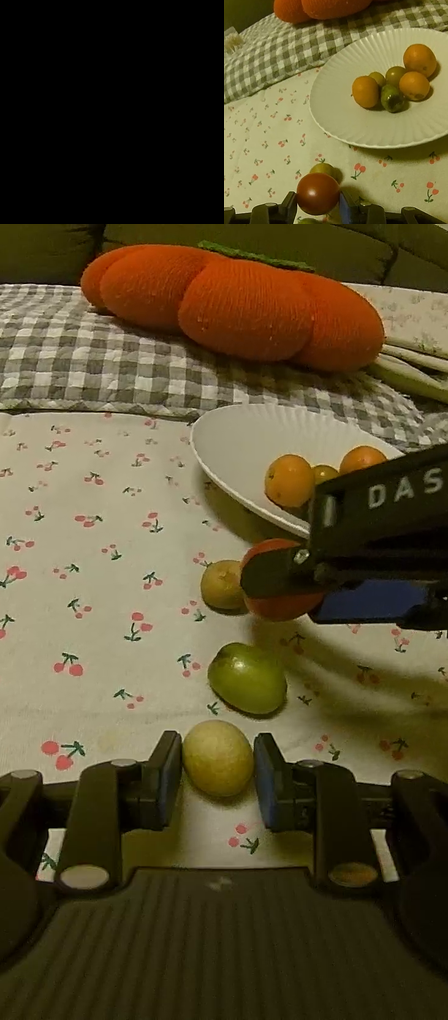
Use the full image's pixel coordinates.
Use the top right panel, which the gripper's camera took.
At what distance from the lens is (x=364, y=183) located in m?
0.185

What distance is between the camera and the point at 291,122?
0.980 feet

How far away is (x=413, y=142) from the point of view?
0.148 m

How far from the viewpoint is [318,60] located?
359mm

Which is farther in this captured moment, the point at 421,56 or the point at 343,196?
the point at 421,56

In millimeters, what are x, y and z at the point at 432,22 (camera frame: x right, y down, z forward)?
(165, -160, 293)

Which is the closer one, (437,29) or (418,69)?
(418,69)

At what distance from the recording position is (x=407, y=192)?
0.529 feet

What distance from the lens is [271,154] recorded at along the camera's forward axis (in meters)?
0.271

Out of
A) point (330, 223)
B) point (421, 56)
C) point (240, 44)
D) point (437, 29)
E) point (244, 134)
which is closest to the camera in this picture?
point (330, 223)

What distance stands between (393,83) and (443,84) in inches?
2.43

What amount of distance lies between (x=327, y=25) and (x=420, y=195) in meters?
0.334

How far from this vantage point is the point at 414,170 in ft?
0.565

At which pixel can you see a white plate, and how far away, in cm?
(439,126), 15.9 cm

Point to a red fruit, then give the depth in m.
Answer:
(317, 193), 0.125 m

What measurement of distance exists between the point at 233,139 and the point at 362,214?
0.326 metres

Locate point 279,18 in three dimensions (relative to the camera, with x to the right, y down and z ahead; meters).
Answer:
(-0.115, -0.209, 0.392)

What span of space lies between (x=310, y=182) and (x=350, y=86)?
0.164m

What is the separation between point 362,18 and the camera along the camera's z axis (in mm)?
349
